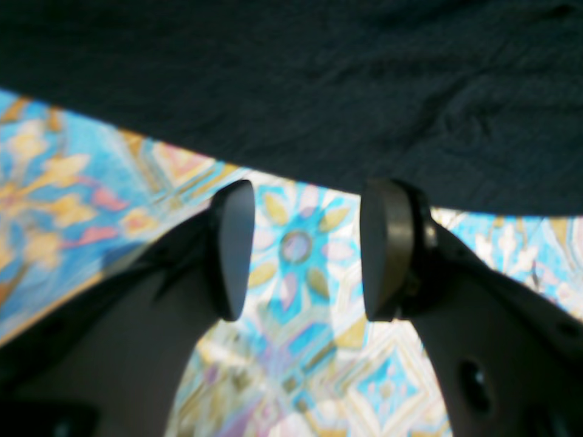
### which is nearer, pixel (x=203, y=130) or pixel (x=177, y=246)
pixel (x=177, y=246)

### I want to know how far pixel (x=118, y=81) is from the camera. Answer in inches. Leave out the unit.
6.1

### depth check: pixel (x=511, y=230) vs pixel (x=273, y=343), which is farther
pixel (x=511, y=230)

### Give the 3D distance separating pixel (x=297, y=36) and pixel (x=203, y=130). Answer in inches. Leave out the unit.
2.7

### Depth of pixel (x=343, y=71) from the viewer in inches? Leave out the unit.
6.7

